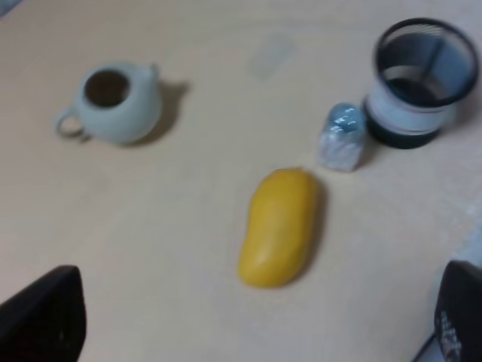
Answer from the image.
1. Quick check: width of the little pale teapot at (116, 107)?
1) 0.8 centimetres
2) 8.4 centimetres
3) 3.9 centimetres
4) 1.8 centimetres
2) 8.4 centimetres
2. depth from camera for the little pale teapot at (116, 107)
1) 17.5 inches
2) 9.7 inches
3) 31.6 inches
1) 17.5 inches
